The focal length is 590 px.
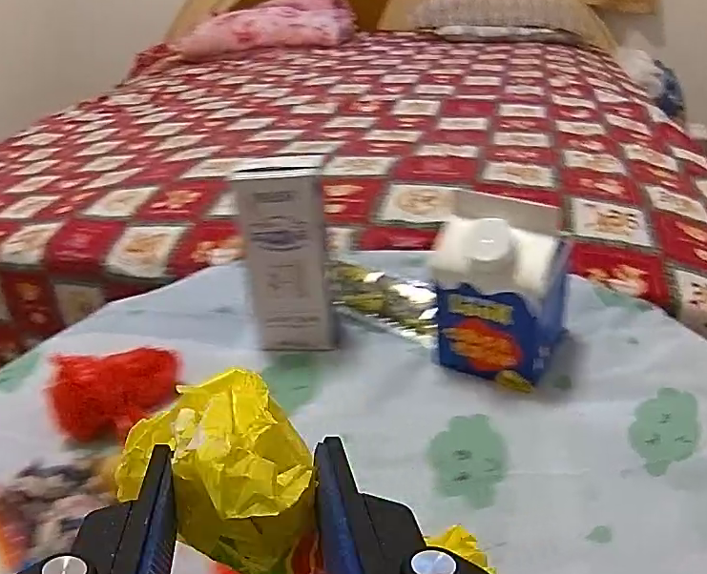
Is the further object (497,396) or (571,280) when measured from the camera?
(571,280)

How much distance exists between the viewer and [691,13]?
1.891 meters

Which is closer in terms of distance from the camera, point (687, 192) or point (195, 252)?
point (195, 252)

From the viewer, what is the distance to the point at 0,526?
0.792ft

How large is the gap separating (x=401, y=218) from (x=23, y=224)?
51.4cm

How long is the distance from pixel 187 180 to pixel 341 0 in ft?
5.809

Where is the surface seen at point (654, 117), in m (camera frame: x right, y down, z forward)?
(0.574, -0.313, 0.972)

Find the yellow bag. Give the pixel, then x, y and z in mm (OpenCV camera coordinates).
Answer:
(239,479), at (-20, 35, 103)

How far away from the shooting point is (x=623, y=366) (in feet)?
1.159

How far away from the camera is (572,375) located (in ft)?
1.168

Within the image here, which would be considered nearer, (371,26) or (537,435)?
(537,435)

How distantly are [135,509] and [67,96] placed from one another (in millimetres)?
3039

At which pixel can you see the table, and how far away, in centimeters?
(630, 545), 24.4 centimeters

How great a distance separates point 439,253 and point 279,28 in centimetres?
185.1

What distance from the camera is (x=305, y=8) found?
6.678 feet

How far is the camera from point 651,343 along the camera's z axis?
1.207 ft

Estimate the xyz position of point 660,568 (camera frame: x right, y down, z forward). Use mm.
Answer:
(152, 127, 228)

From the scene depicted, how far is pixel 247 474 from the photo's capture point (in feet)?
0.341

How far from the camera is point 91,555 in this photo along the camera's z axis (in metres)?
0.075
